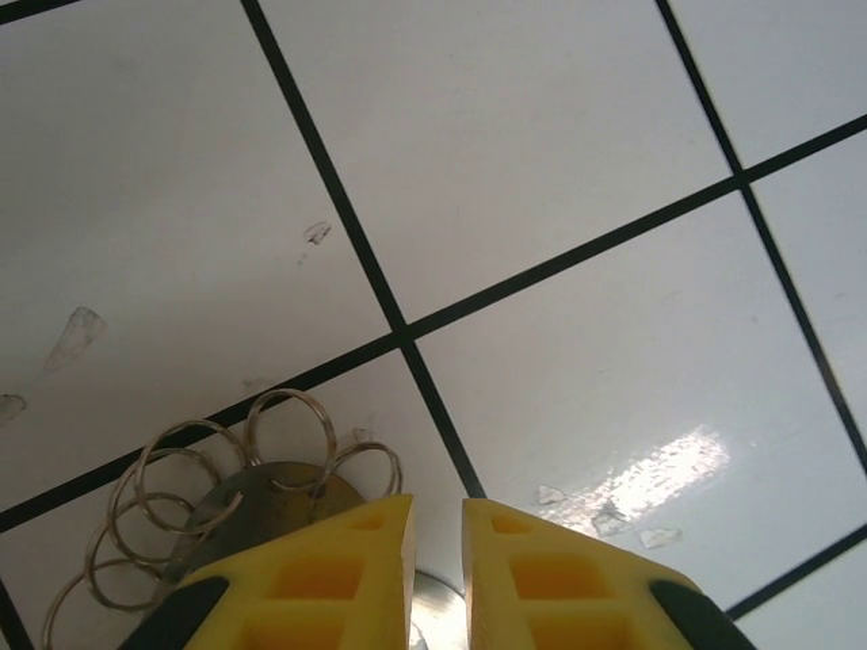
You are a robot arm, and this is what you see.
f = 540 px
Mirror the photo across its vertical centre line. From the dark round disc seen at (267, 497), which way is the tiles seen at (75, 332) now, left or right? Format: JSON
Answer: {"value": "right"}
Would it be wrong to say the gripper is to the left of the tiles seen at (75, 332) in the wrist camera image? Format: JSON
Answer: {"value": "yes"}
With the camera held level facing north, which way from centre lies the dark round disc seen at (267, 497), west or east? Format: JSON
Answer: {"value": "west"}
